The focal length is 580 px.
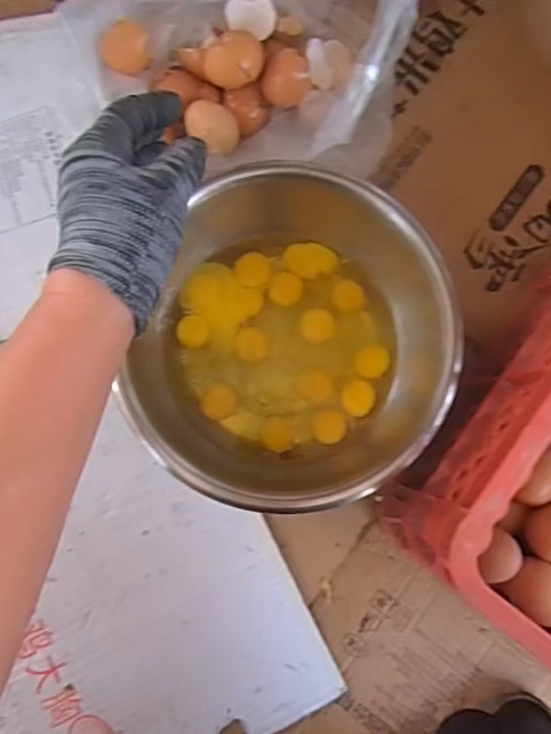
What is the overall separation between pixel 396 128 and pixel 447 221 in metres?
0.099

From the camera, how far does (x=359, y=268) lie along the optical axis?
504 mm

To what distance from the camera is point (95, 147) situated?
28.7cm

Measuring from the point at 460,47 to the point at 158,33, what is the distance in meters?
0.286

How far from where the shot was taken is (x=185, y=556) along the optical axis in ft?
1.635

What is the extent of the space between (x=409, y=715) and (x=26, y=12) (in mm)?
727

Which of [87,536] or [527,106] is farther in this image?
[527,106]

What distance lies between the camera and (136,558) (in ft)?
1.642

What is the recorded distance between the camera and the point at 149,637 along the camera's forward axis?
19.36 inches

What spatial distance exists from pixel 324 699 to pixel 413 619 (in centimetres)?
10.0

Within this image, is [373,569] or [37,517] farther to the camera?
[373,569]

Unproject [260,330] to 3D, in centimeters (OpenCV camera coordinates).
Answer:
(-1.3, -3.2, 50.1)

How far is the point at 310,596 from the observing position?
499 millimetres

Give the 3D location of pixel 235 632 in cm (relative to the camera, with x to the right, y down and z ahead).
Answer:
(-3.4, 22.5, 49.0)

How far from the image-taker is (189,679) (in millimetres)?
486

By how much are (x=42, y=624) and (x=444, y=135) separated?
56.6 cm

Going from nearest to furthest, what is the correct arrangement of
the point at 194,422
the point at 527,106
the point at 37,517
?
the point at 37,517, the point at 194,422, the point at 527,106

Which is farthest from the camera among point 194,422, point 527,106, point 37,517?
point 527,106

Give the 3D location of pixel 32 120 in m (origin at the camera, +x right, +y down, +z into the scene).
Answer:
(-0.221, -0.224, 0.524)

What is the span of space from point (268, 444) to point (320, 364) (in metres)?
0.081

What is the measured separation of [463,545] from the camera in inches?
12.59

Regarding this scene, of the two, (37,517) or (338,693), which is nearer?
(37,517)

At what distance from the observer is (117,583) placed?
497mm
